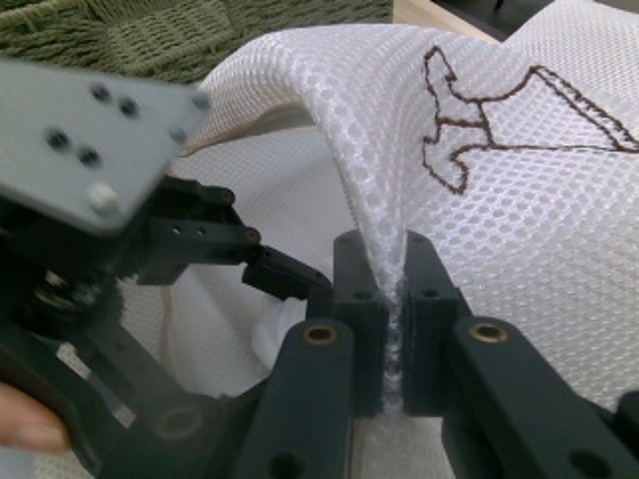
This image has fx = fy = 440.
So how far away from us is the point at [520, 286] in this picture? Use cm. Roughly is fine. About 12 centimetres from the camera.
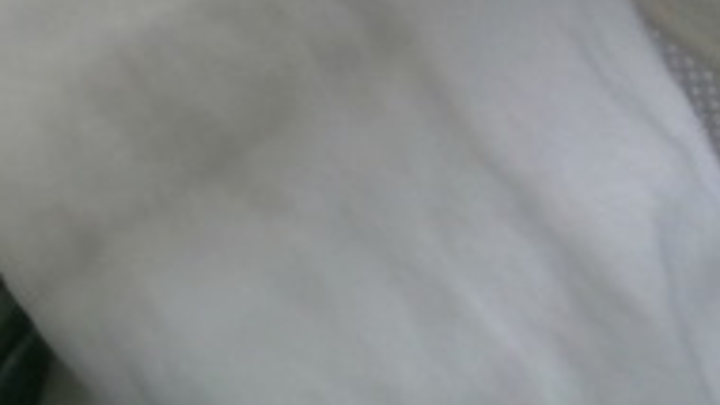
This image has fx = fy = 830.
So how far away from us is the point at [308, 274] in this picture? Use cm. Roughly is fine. About 7 centimetres from the camera.
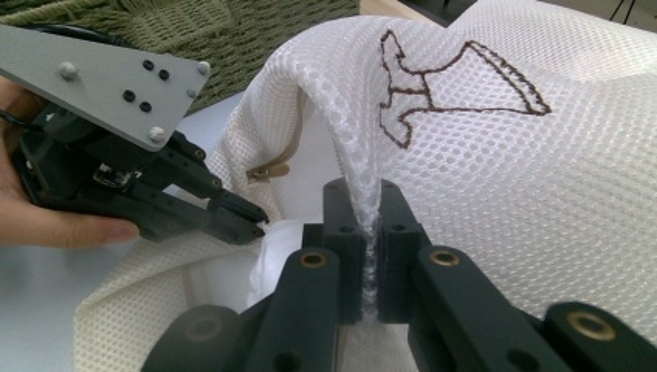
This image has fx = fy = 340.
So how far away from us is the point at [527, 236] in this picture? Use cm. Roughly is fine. About 12 centimetres from the camera.
